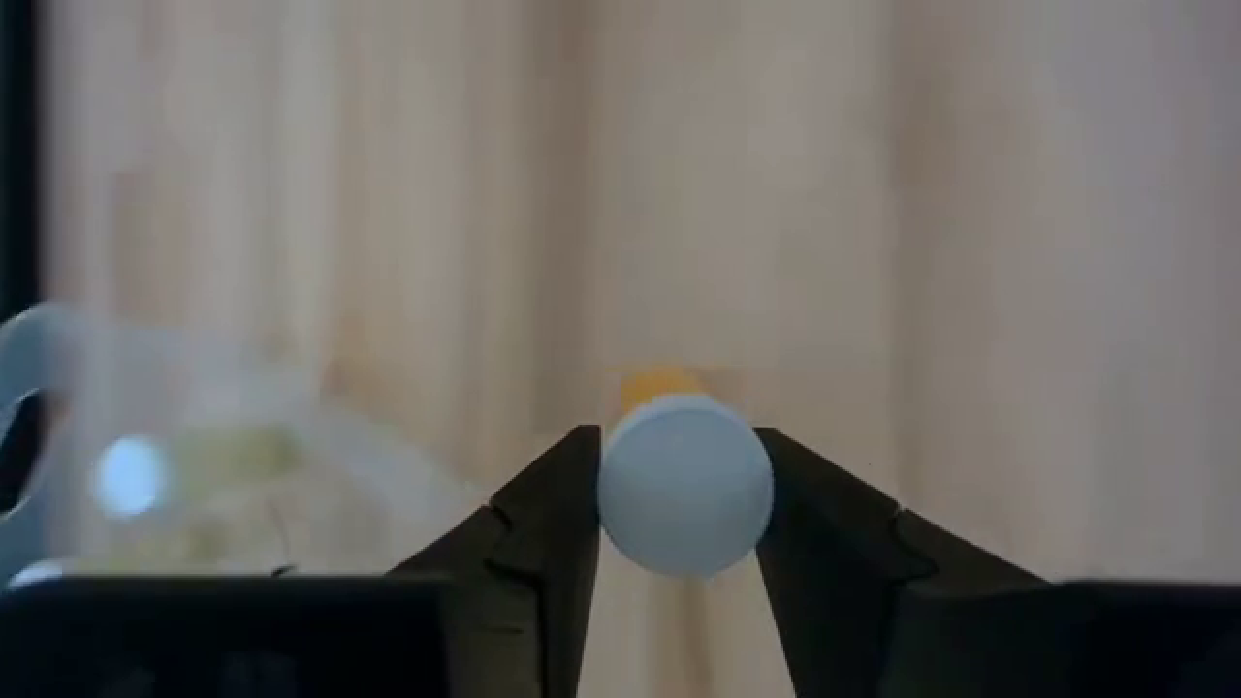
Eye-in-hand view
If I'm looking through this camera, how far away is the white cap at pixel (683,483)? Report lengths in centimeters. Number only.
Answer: 9
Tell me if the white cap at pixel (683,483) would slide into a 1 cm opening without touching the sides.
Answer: no
